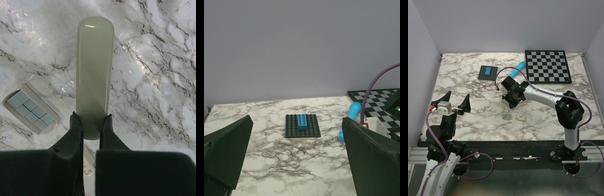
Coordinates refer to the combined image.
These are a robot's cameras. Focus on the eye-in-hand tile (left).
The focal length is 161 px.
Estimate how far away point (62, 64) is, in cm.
16.4
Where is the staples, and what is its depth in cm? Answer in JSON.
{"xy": [31, 108], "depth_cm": 17.8}
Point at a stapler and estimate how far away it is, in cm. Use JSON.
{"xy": [94, 69], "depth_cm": 12.1}
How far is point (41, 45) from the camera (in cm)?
15.5
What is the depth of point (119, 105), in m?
0.189
